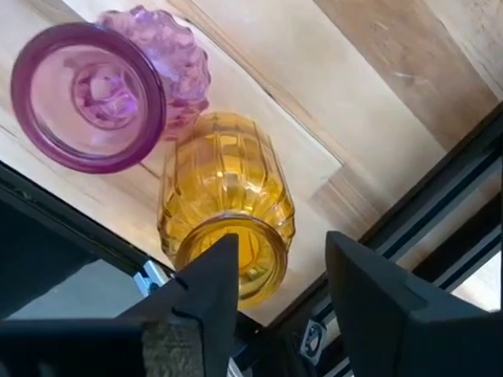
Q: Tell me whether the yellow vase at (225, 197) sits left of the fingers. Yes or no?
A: yes
